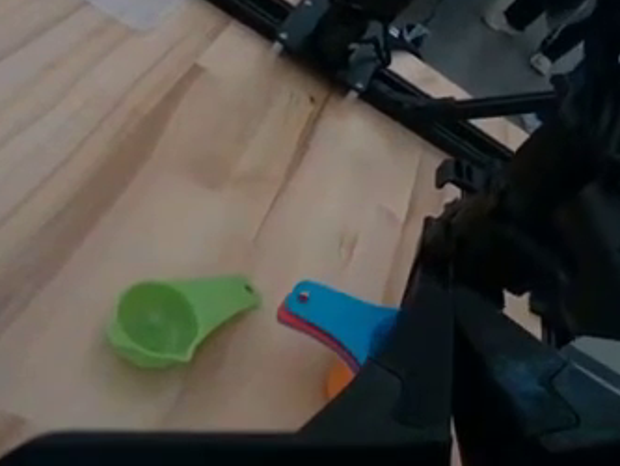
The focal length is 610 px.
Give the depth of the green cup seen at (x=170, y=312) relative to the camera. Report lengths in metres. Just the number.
0.429

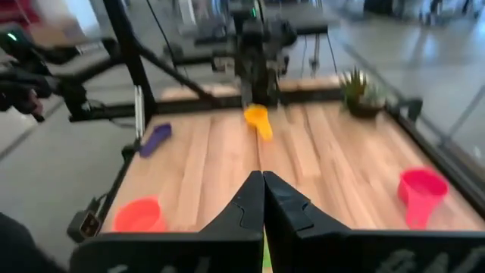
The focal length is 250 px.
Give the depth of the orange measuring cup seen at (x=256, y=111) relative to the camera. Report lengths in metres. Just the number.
0.734

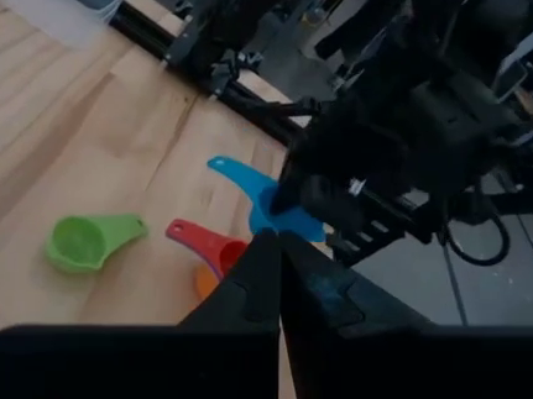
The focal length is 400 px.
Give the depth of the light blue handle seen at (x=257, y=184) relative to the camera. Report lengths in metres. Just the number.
0.411

